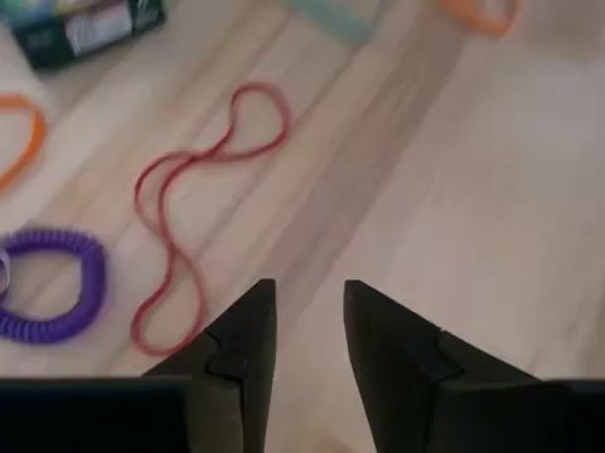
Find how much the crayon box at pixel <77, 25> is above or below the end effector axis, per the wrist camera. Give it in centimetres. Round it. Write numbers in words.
Eight centimetres up.
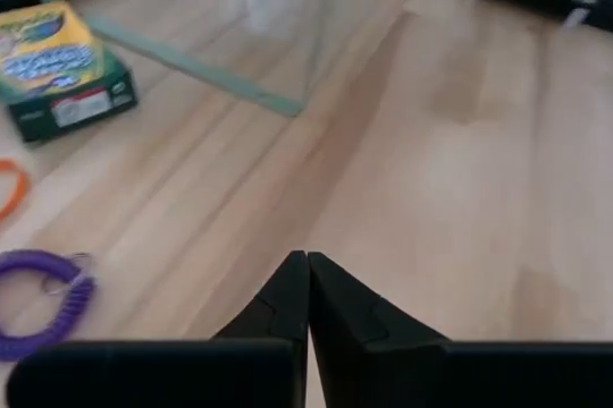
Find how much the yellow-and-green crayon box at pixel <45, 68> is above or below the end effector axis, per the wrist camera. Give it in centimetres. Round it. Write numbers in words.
Six centimetres up.
